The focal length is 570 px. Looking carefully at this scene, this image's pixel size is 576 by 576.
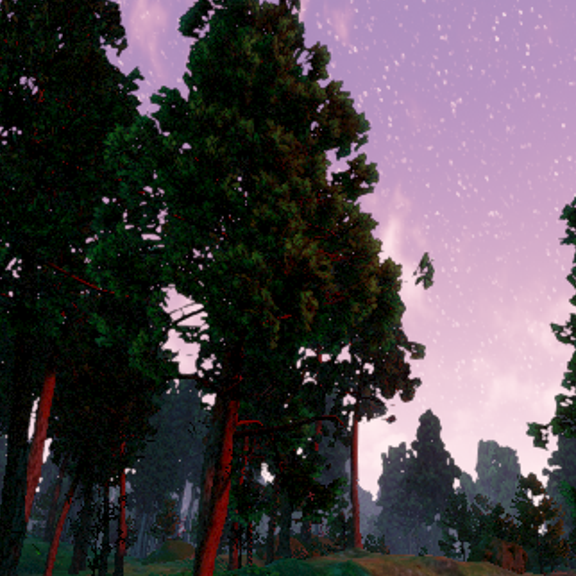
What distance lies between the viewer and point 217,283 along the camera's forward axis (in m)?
13.3

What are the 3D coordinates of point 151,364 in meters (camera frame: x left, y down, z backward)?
(2.99, 1.70, -12.30)

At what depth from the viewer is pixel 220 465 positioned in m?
14.0

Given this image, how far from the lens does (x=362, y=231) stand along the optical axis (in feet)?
47.2

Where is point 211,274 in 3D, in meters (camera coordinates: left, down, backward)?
(1.82, -0.24, -13.77)

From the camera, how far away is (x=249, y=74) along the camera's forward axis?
54.3ft

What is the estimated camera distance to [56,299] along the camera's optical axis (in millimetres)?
21198

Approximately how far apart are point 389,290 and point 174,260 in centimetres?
521

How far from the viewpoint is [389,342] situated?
51.8 feet

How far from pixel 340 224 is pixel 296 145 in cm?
240

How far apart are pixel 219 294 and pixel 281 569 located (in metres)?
30.7

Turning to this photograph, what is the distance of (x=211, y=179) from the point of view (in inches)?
593

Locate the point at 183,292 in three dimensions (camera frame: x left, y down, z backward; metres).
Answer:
(2.39, 0.17, -13.09)

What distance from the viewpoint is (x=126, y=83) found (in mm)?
22432

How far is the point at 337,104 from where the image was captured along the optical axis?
1655 cm

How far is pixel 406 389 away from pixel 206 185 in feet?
145

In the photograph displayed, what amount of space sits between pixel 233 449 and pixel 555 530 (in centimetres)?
5368
